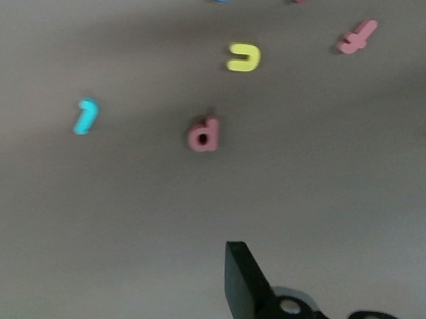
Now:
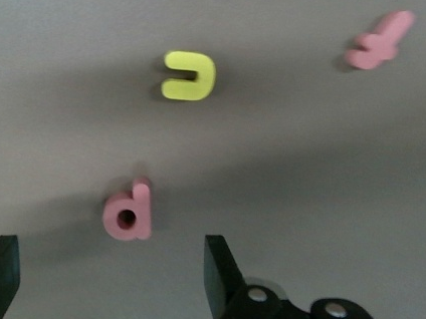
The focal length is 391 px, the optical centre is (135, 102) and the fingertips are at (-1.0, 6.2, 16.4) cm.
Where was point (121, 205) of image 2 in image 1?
[199, 131]
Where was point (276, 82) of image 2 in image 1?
[295, 60]
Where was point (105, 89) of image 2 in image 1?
[193, 64]
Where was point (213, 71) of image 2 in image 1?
[259, 55]
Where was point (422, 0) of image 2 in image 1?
[383, 13]
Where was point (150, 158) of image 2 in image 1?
[217, 105]
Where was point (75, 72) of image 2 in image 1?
[177, 54]
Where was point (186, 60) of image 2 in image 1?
[243, 49]
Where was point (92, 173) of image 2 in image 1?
[182, 113]
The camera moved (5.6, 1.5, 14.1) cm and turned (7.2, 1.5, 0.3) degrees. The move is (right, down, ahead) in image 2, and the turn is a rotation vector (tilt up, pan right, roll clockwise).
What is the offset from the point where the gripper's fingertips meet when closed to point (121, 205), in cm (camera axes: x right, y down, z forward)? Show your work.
In image 1: (199, 131)
Lens distortion: small
Without the rotation = (199, 131) rotated by (-7.2, -1.5, -0.3) degrees = (190, 181)
Shift in x = 190 - 121 = 69 px
Pixels from centre = 190 - 135 = 55 px
Depth = (focal length * move right - pixels from centre * move ahead) / shift = (391 * 5.6 - 55 * 14.1) / 69 = (2189.6 - 775.5) / 69 = 1414.1 / 69 = 20.5 cm
Right of the camera = (x - centre x) * depth / focal length = (121 - 135) * 20.5 / 391 = -0.7 cm
Down from the camera = (y - centre y) * depth / focal length = (205 - 102) * 20.5 / 391 = 5.4 cm
From the fingertips = (right, down, depth) - fingertips = (-0.7, 5.4, 20.5) - (-1.0, 6.2, 16.4) = (0.3, -0.8, 4.1) cm
Between the fingers? no
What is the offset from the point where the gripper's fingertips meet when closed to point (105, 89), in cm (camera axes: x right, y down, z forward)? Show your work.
In image 1: (193, 64)
Lens distortion: small
Without the rotation = (193, 64) rotated by (-7.2, -1.5, -0.3) degrees = (182, 113)
Shift in x = 182 - 105 = 77 px
Pixels from centre = 182 - 135 = 47 px
Depth = (focal length * move right - pixels from centre * move ahead) / shift = (391 * 5.6 - 47 * 14.1) / 77 = (2189.6 - 662.7) / 77 = 1526.9 / 77 = 19.8 cm
Right of the camera = (x - centre x) * depth / focal length = (105 - 135) * 19.8 / 391 = -1.5 cm
Down from the camera = (y - centre y) * depth / focal length = (89 - 102) * 19.8 / 391 = -0.7 cm
From the fingertips = (right, down, depth) - fingertips = (-1.5, -0.7, 19.8) - (-1.0, 6.2, 16.4) = (-0.5, -6.9, 3.4) cm
Between the fingers? no
